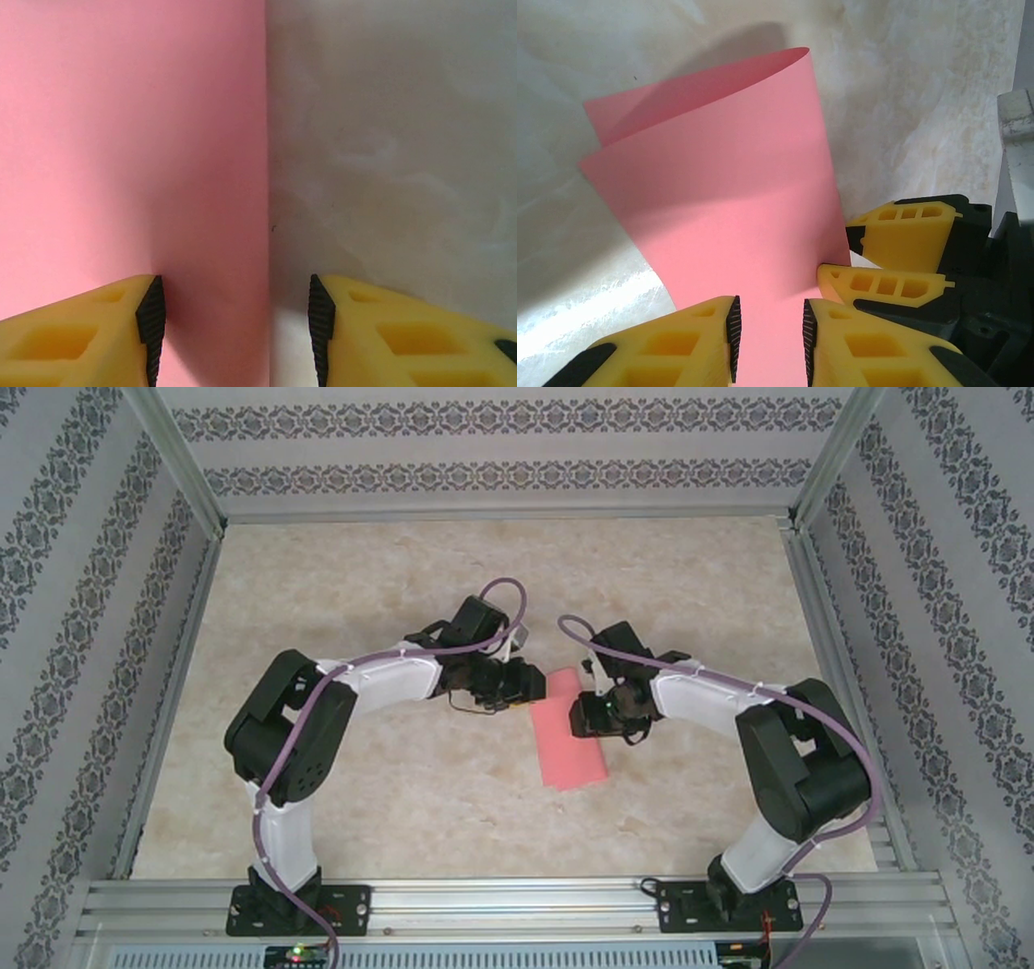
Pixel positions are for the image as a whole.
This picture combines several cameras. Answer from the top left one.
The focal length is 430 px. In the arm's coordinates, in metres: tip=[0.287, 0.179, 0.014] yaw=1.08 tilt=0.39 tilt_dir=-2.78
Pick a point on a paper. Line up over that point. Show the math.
Paper: pixel (93, 85)
Going straight down, the gripper lands at: (242, 285)
Gap right in the picture ≈ -0.034 m
Gap up in the picture ≈ 0.045 m
Picture right, in the arm's axes = (cos(yaw), sin(yaw)) = (cos(1.08), sin(1.08)) = (0.471, 0.882)
Picture up, in the arm's axes = (-sin(yaw), cos(yaw)) = (-0.882, 0.471)
Move = gap right × picture right + gap up × picture up = -0.034 × (0.471, 0.882) + 0.045 × (-0.882, 0.471) = (-0.056, -0.009) m
Target = tip + move = (0.287, 0.179) + (-0.056, -0.009) = (0.231, 0.170) m
Distance to move = √((-0.056)² + (-0.009)²) = 0.057 m
Already lined up (within 0.02 m)? 0.057 ≥ 0.02, so no
